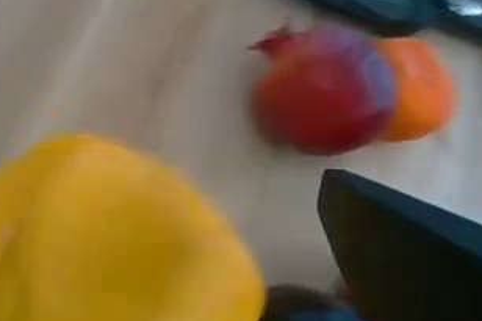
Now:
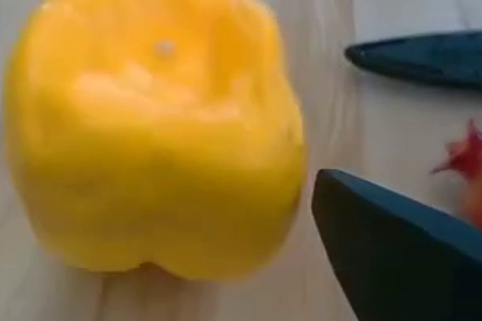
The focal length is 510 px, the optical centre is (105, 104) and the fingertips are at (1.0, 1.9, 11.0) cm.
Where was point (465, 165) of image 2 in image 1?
[270, 50]
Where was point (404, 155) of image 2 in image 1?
[237, 31]
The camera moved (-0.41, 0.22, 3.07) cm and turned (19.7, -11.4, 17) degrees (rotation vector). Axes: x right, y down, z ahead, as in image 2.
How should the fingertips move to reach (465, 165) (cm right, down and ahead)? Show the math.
Match in image 1: (270, 50)
Lens distortion: small
Corrected for the turn = (270, 50) rotated by (-19.7, 11.4, -17) degrees = (393, 161)
Disparity in x = 393 - 465 = -72 px
Pixels from centre = 393 - 105 = 288 px
Depth = (focal length × move right - pixels from centre × move ahead) / disparity = (510 × (-0.41) - 288 × 3.07) / (-72) = (-209.1 - 884.16) / (-72) = -1093.26 / (-72) = 15.2 cm
Right of the camera = (x - centre x) × depth / focal length = (465 - 105) × 15.2 / 510 = 10.7 cm
Down from the camera = (y - centre y) × depth / focal length = (165 - 104) × 15.2 / 510 = 1.8 cm
Offset = (right, down, depth) - fingertips = (10.7, 1.8, 15.2) - (1.0, 1.9, 11.0) = (9.7, -0.1, 4.2) cm
Between the fingers? no
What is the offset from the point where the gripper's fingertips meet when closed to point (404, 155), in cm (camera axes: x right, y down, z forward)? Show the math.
Match in image 1: (237, 31)
Lens distortion: small
Corrected for the turn = (237, 31) rotated by (-19.7, 11.4, -17) degrees = (348, 153)
Disparity in x = 348 - 404 = -56 px
Pixels from centre = 348 - 105 = 243 px
Depth = (focal length × move right - pixels from centre × move ahead) / disparity = (510 × (-0.41) - 243 × 3.07) / (-56) = (-209.1 - 746.01) / (-56) = -955.11 / (-56) = 17.1 cm
Right of the camera ≈ 10.2 cm
Down from the camera ≈ 1.7 cm
Offset = (right, down, depth) - fingertips = (10.2, 1.7, 17.1) - (1.0, 1.9, 11.0) = (9.2, -0.2, 6.1) cm
Between the fingers? no
